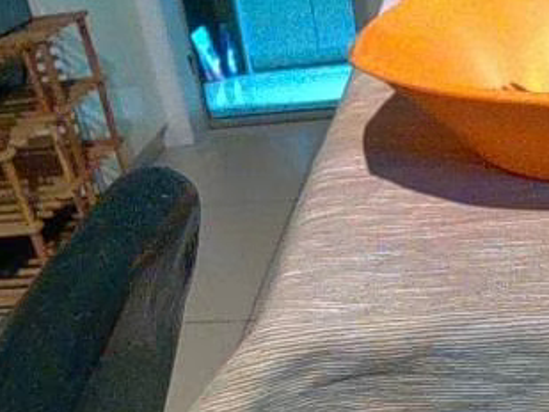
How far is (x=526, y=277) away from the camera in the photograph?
23.1cm

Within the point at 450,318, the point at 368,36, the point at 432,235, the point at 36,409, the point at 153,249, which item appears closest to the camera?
the point at 36,409

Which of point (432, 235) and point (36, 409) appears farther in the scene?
point (432, 235)

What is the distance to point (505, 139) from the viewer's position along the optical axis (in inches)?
10.18

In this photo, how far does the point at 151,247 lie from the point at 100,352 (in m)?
0.017

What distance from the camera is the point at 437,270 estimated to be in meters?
0.246

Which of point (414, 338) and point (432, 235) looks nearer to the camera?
point (414, 338)

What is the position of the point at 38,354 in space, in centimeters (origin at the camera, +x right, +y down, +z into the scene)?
(-2.1, 1.3, 6.8)

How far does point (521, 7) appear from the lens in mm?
362

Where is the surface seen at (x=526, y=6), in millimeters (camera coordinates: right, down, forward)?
(131, -104, 362)

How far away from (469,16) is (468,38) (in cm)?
1.5

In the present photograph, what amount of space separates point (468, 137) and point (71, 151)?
1.563 m

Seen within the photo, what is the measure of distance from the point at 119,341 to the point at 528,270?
0.190 metres

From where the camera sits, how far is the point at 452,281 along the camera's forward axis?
0.239 metres

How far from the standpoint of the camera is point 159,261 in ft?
0.280

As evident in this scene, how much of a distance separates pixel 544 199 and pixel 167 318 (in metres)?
0.215

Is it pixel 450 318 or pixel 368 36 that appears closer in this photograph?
pixel 450 318

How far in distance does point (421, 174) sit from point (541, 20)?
0.118 m

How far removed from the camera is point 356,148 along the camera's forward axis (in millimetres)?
352

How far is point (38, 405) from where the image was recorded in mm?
64

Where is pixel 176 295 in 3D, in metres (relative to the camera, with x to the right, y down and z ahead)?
(-0.012, 0.011, 0.095)

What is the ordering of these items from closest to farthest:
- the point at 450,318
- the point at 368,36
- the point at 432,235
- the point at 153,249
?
the point at 153,249 < the point at 450,318 < the point at 432,235 < the point at 368,36

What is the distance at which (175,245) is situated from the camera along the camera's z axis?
0.092m
